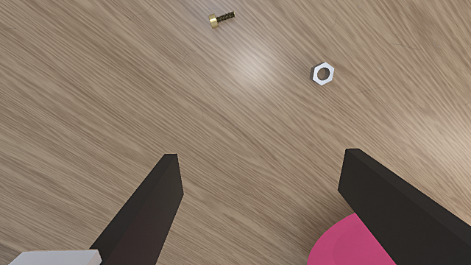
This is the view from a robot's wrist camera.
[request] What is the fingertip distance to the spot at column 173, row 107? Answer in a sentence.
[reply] The straight-line distance between the gripper tips and the spot at column 173, row 107 is 5.9 inches.
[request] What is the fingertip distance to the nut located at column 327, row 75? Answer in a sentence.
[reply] The straight-line distance between the gripper tips and the nut located at column 327, row 75 is 5.8 inches.
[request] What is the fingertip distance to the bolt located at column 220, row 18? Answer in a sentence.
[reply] The straight-line distance between the gripper tips and the bolt located at column 220, row 18 is 5.8 inches.
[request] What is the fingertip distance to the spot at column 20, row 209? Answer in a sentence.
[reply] The straight-line distance between the gripper tips and the spot at column 20, row 209 is 14.7 inches.
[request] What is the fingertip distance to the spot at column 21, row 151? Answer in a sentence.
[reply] The straight-line distance between the gripper tips and the spot at column 21, row 151 is 12.2 inches.
